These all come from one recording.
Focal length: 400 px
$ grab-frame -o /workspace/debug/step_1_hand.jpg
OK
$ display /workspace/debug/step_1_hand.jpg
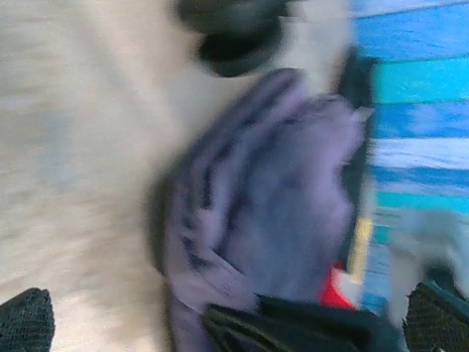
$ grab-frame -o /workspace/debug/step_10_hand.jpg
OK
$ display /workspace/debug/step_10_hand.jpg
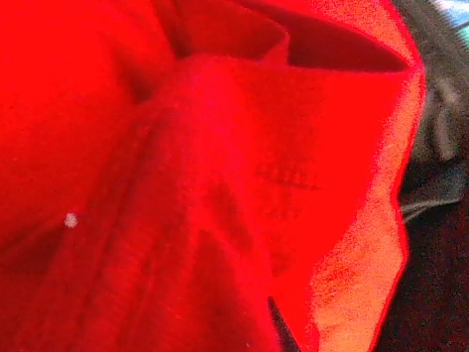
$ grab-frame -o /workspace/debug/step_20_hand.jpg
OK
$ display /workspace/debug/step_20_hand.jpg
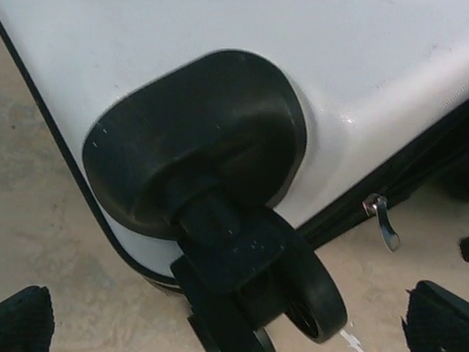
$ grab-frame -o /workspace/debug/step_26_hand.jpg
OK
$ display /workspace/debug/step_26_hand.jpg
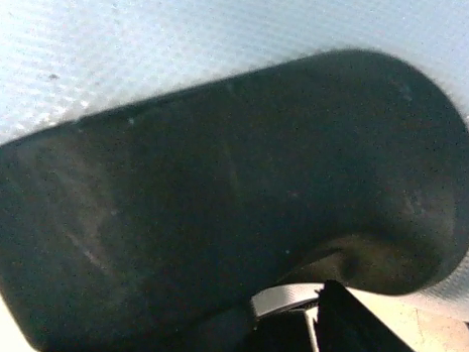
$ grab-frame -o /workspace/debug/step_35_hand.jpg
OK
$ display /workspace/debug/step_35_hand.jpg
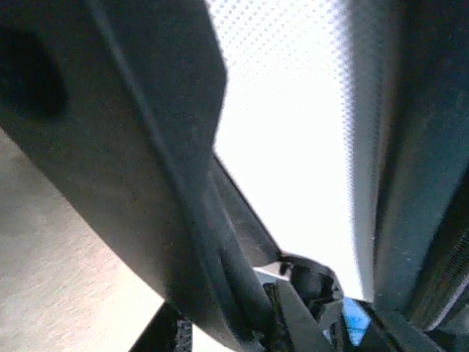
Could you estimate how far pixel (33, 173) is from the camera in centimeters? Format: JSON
{"estimate_cm": 10.1}
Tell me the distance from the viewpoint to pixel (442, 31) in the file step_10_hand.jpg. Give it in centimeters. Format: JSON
{"estimate_cm": 18.0}
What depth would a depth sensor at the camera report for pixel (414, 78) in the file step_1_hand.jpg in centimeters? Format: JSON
{"estimate_cm": 69.8}
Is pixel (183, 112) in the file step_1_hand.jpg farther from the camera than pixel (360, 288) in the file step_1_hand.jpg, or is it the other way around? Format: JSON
{"estimate": "pixel (360, 288) in the file step_1_hand.jpg"}
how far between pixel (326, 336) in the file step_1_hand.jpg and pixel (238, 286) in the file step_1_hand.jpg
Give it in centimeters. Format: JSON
{"estimate_cm": 4.8}
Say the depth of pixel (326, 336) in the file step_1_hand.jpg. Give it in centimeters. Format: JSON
{"estimate_cm": 19.0}
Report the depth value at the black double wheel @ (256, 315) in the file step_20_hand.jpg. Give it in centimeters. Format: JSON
{"estimate_cm": 13.5}
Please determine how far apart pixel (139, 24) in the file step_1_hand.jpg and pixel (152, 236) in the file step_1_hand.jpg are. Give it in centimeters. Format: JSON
{"estimate_cm": 11.1}
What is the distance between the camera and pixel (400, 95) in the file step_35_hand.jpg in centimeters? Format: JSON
{"estimate_cm": 6.5}
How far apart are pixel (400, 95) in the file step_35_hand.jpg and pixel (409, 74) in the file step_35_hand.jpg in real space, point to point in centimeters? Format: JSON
{"estimate_cm": 0.5}
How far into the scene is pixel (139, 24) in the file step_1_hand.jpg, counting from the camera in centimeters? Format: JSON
{"estimate_cm": 19.5}
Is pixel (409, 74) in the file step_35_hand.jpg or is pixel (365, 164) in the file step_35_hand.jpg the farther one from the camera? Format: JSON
{"estimate": "pixel (365, 164) in the file step_35_hand.jpg"}
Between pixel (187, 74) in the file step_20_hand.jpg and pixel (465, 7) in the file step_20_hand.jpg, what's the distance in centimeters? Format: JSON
{"estimate_cm": 12.3}
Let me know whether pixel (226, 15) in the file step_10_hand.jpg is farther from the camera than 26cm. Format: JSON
{"estimate": false}
